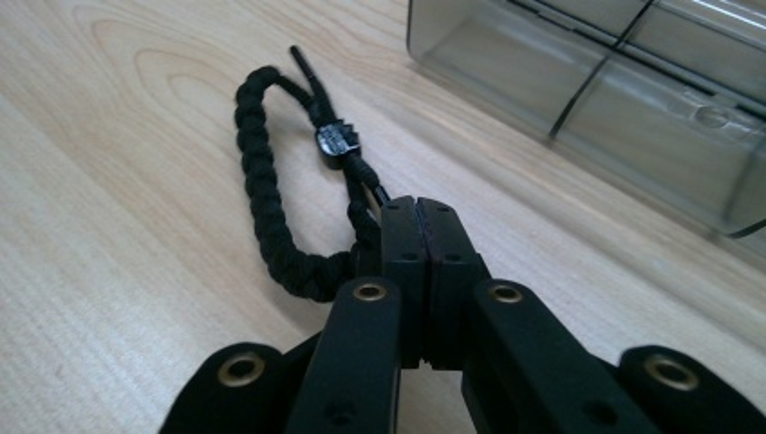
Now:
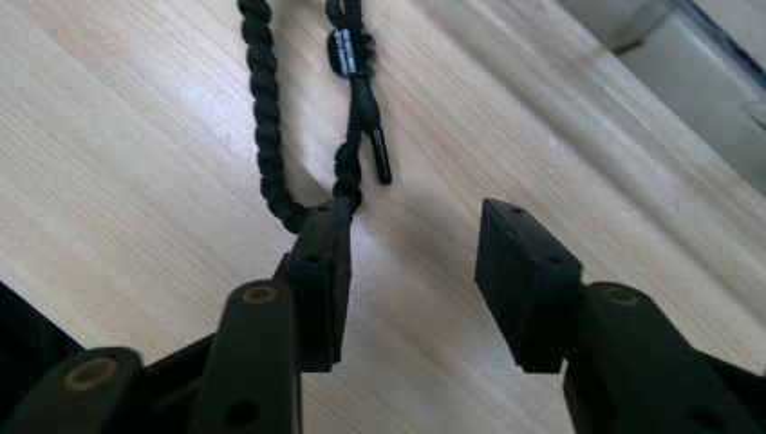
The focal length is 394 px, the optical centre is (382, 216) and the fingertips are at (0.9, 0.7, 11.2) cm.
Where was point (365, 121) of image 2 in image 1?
[365, 180]
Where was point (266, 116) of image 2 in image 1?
[268, 198]
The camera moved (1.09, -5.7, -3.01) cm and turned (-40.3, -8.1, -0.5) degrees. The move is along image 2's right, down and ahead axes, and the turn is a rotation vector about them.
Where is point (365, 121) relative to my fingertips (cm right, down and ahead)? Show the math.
Match in image 1: (365, 180)
Lens distortion: small
Without the rotation = (365, 180) rotated by (40.3, 8.1, 0.5) degrees = (430, -187)
Disparity in y = -187 − 121 = -308 px
Pixels from centre = -187 − 216 = -403 px
Depth = (focal length × move down − pixels from centre × move ahead) / disparity = (394 × (-5.7) − (-403) × (-3.01)) / (-308) = (-2245.8 − 1213.03) / (-308) = -3458.83 / (-308) = 11.2 cm
Right of the camera = (x − centre x) × depth / focal length = (365 − 382) × 11.2 / 394 = -0.5 cm
Down from the camera = (y − centre y) × depth / focal length = (121 − 216) × 11.2 / 394 = -2.7 cm
From the fingertips = (right, down, depth) − fingertips = (-0.5, -2.7, 11.2) − (0.9, 0.7, 11.2) = (-1.4, -3.4, 0.0) cm
Between the fingers? no
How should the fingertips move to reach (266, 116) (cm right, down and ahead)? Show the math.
Match in image 1: (268, 198)
Lens distortion: small
Without the rotation = (268, 198) rotated by (40.3, 8.1, 0.5) degrees = (301, -144)
Disparity in y = -144 − 116 = -260 px
Pixels from centre = -144 − 216 = -360 px
Depth = (focal length × move down − pixels from centre × move ahead) / disparity = (394 × (-5.7) − (-360) × (-3.01)) / (-260) = (-2245.8 − 1083.6) / (-260) = -3329.4 / (-260) = 12.8 cm
Right of the camera = (x − centre x) × depth / focal length = (266 − 382) × 12.8 / 394 = -3.8 cm
Down from the camera = (y − centre y) × depth / focal length = (116 − 216) × 12.8 / 394 = -3.2 cm
From the fingertips = (right, down, depth) − fingertips = (-3.8, -3.2, 12.8) − (0.9, 0.7, 11.2) = (-4.7, -3.9, 1.6) cm
Between the fingers? no
